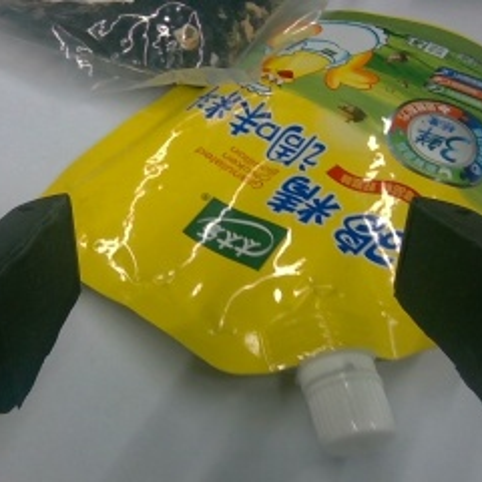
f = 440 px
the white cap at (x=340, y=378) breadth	0.7 in
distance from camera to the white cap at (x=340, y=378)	4.3 in
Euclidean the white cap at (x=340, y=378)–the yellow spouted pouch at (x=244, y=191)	3.0 in
